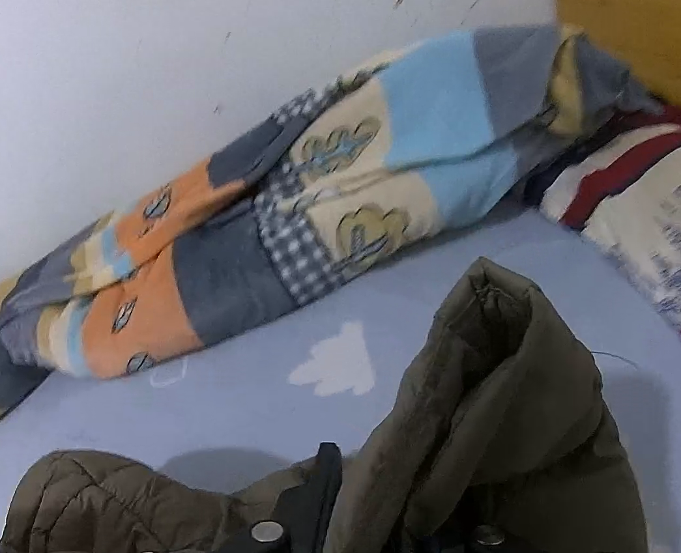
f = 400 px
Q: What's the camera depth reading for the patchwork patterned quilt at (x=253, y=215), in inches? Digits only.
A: 19.2
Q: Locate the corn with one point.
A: can't see any corn
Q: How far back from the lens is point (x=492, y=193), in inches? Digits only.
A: 17.6
